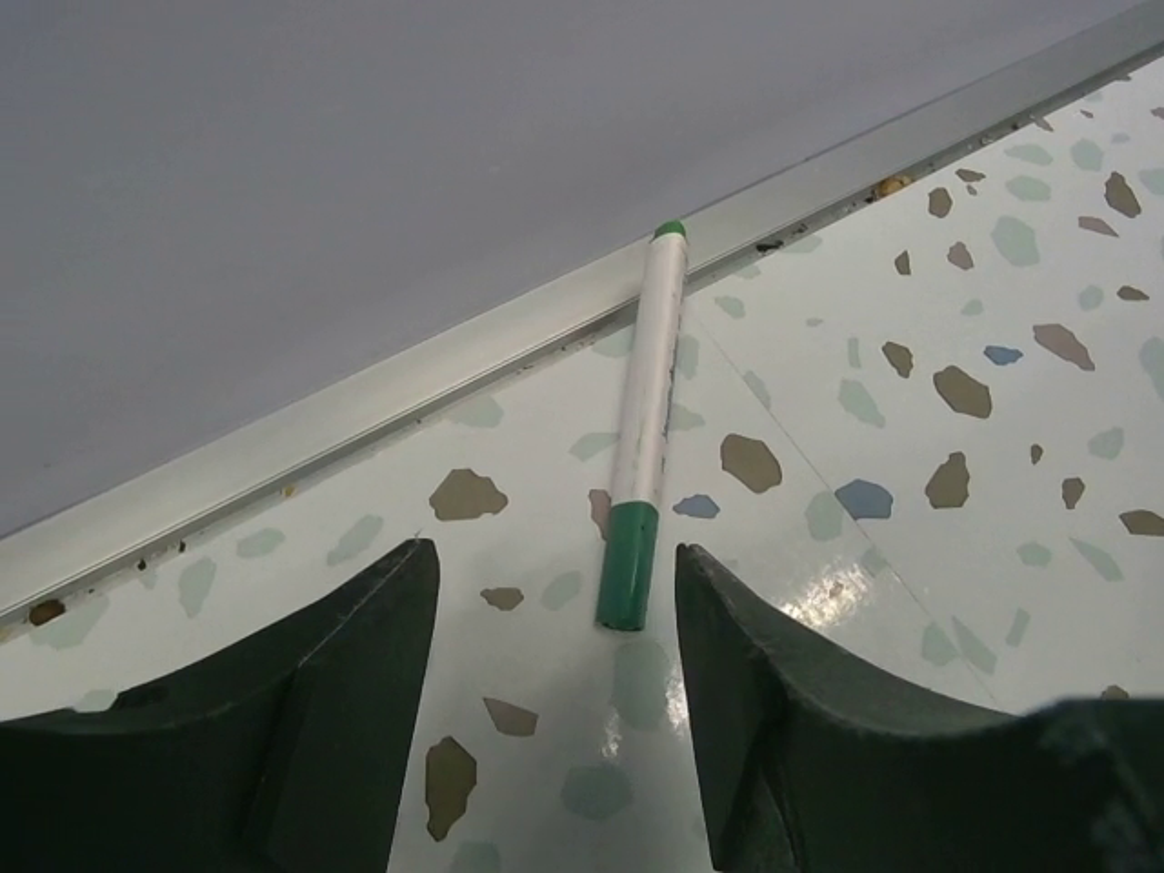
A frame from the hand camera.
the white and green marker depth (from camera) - 17.9 centimetres
